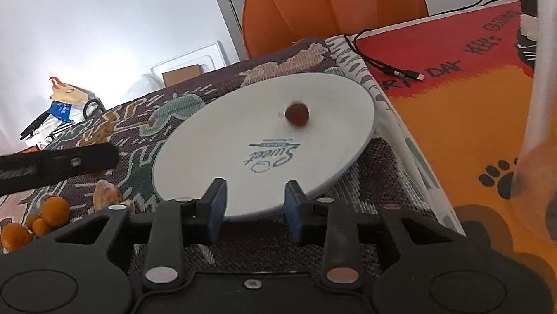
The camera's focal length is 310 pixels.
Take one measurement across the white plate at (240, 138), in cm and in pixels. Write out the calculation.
True size ≈ 19.0 cm
Opposite edges: (159, 195), (371, 98)
Size in the image = √((371 - 159)² + (195 - 98)²) = 233 px
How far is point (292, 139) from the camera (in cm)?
29.3
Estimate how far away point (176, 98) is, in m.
0.523
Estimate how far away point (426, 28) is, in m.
0.445
